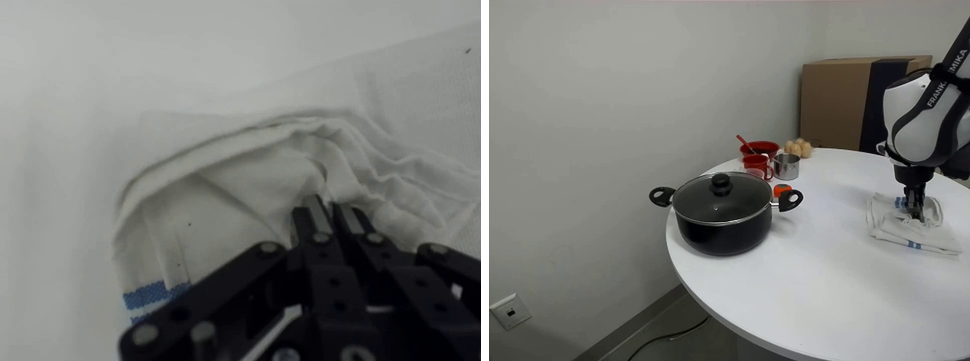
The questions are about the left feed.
| the towel at x=235, y=201 distance from point x=189, y=208 | 2.5cm. |
| more remote of the towel at x=235, y=201 and point x=361, y=296 | The towel at x=235, y=201. |
| depth reading for point x=153, y=66 | 19.2cm. |
| distance camera to point x=189, y=208 | 19.6cm. |
| 3D distance between point x=35, y=87 and point x=150, y=79 | 6.6cm. |
| depth reading for point x=35, y=87 | 20.6cm. |
| point x=373, y=84 observed depth | 17.6cm. |
